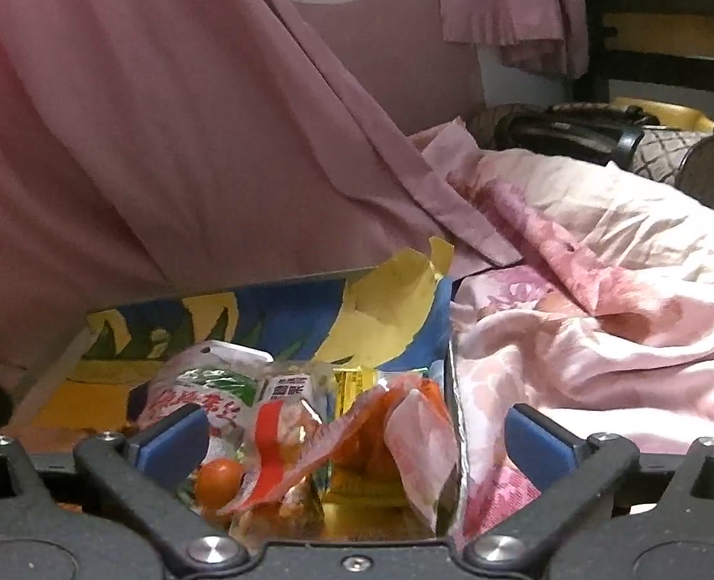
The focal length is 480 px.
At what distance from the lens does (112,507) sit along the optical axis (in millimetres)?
67

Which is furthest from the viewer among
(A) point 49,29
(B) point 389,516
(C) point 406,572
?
(A) point 49,29

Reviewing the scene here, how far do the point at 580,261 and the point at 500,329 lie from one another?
105mm

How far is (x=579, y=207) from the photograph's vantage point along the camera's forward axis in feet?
1.229

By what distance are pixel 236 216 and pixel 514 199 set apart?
292mm

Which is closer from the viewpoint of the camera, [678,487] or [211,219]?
[678,487]

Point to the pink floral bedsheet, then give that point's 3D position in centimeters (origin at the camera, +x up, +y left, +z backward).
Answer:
[644, 339], at (-3.0, -17.7, -26.3)

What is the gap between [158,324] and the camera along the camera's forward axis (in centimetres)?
43.2

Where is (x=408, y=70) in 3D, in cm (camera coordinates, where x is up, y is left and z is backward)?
(30.8, -7.2, -63.3)

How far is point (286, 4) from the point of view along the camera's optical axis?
42.6 cm

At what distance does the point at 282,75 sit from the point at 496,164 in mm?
229

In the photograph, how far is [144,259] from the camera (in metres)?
0.506

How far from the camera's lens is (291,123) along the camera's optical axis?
1.565ft

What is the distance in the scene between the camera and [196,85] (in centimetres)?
47.0

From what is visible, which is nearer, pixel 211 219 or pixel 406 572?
pixel 406 572

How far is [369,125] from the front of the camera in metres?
0.479

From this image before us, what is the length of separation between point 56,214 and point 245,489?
0.389 meters

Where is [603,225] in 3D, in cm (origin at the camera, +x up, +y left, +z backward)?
(5.2, -19.7, -35.4)
